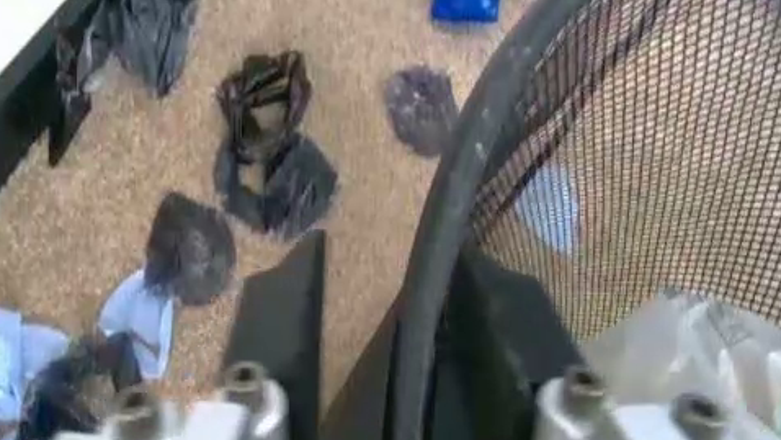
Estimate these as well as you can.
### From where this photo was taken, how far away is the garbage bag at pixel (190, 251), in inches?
14.0in

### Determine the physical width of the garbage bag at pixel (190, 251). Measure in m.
0.057m

